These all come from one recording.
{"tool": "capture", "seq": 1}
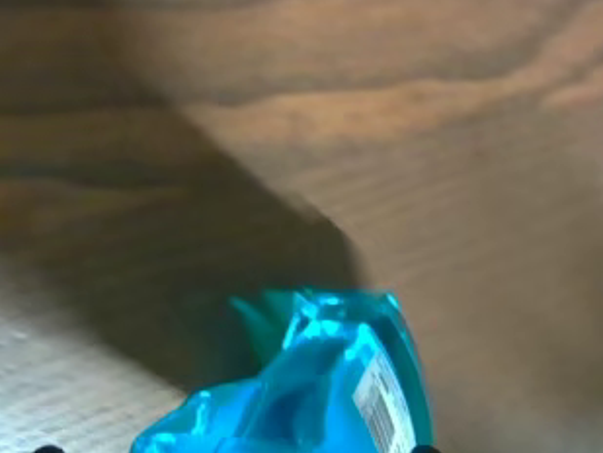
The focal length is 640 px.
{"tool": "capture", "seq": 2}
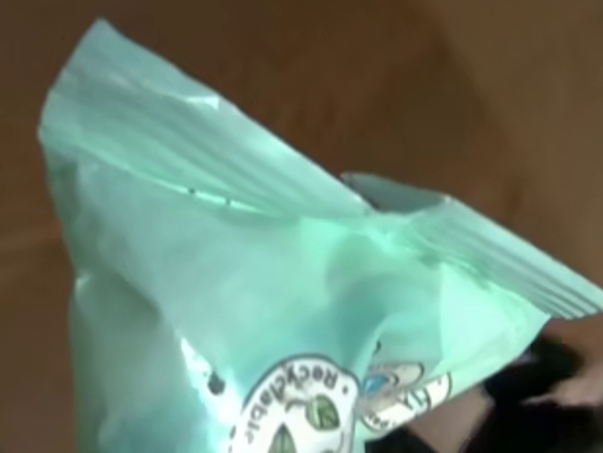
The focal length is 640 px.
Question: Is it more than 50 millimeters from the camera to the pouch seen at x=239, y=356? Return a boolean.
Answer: true

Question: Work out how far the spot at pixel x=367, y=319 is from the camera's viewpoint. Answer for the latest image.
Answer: 85 millimeters

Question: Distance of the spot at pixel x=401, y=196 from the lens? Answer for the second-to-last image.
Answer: 204 millimeters

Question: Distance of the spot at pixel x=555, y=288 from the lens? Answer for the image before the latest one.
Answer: 247 millimeters

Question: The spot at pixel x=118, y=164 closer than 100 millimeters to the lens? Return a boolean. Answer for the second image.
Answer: true

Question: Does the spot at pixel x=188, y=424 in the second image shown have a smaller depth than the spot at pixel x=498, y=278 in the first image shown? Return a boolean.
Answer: true

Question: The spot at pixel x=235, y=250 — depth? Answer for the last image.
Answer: 80 millimeters

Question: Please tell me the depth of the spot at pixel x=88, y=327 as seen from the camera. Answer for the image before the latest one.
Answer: 154 millimeters

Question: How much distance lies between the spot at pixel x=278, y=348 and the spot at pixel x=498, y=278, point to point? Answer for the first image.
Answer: 90 millimeters

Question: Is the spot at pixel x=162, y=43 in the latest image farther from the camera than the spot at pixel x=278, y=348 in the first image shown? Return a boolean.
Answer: true

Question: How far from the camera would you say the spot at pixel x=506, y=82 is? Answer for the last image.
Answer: 851 millimeters

